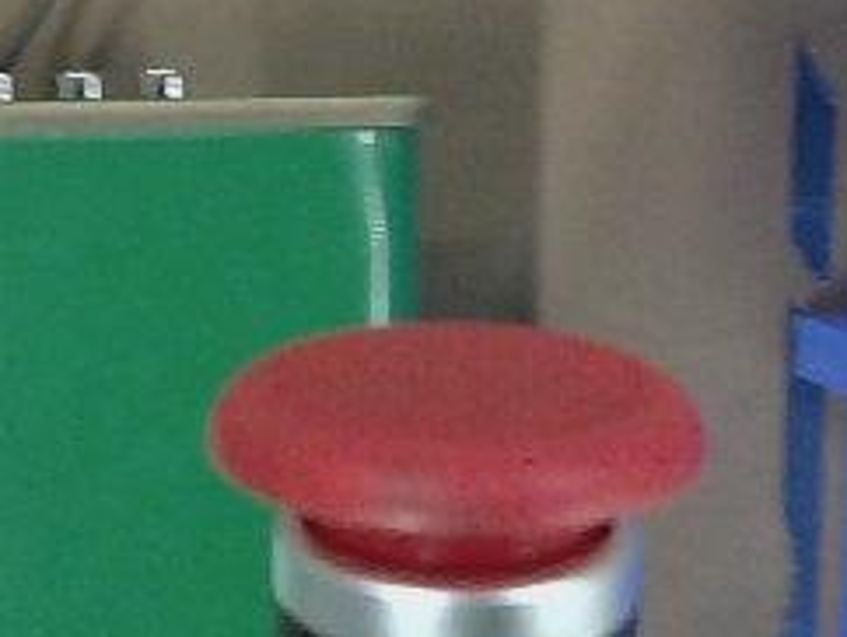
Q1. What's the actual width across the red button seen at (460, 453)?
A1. Approximately 41 mm.

